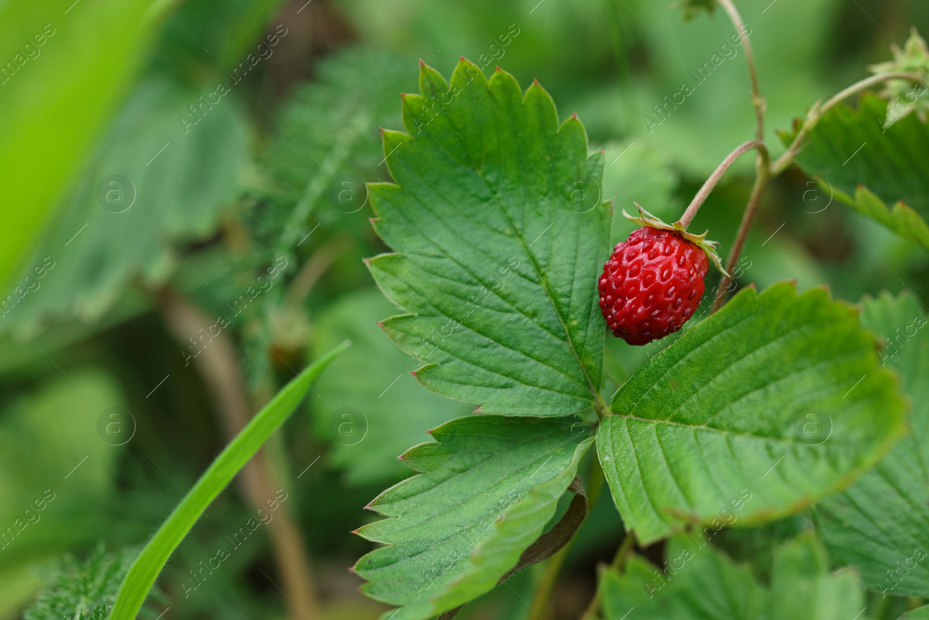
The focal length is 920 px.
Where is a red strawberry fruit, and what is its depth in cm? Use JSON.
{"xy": [652, 283], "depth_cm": 9.5}
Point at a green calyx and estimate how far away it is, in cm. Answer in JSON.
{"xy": [681, 232], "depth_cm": 9.8}
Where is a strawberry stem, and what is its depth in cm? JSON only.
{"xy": [715, 181], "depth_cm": 9.8}
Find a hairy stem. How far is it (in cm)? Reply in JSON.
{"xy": [743, 226], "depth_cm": 10.7}
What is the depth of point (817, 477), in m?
0.080
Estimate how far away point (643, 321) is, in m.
0.097
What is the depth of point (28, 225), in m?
0.096
